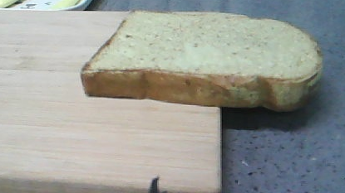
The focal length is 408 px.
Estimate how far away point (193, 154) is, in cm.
20.5
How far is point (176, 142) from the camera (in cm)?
21.4
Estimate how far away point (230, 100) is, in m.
0.237
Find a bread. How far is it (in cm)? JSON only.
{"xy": [209, 59], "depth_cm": 25.5}
